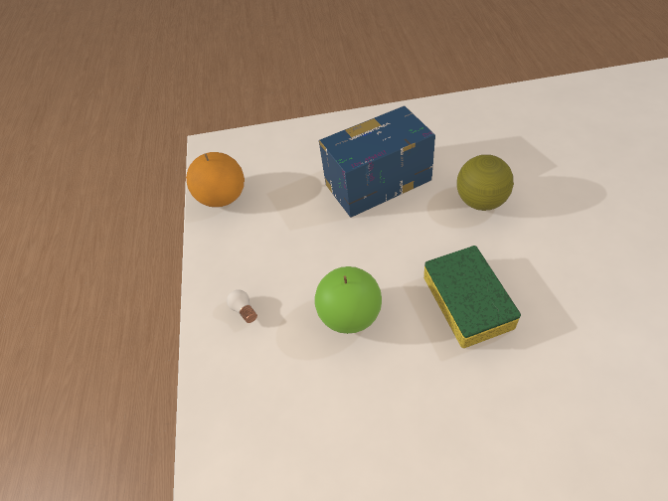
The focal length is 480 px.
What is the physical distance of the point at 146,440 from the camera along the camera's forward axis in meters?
1.095

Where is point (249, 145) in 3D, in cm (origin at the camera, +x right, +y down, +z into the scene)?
(-12.1, -15.0, 70.5)

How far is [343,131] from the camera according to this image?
586mm

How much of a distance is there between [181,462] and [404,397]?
20.9cm

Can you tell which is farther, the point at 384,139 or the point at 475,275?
the point at 384,139

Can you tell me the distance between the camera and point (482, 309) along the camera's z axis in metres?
0.472

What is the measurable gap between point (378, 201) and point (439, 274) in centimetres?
14.5

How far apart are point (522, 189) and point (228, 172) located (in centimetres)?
36.7

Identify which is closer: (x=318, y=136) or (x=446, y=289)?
(x=446, y=289)

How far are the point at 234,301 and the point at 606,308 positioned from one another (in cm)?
39.2

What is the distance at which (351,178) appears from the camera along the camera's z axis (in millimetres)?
552

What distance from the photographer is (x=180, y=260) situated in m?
1.395

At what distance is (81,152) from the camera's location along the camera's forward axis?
1.733m

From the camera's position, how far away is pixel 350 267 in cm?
48.7

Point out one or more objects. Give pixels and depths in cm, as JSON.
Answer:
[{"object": "bulb", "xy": [242, 305], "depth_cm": 51.7}, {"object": "sponge", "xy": [470, 296], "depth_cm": 48.2}, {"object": "box", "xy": [378, 160], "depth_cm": 55.2}, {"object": "ball", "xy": [485, 182], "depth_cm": 53.9}]

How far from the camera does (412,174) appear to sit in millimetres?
599

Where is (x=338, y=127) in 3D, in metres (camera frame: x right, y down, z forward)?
(0.007, -0.180, 0.711)

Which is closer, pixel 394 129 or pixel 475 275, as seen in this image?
pixel 475 275
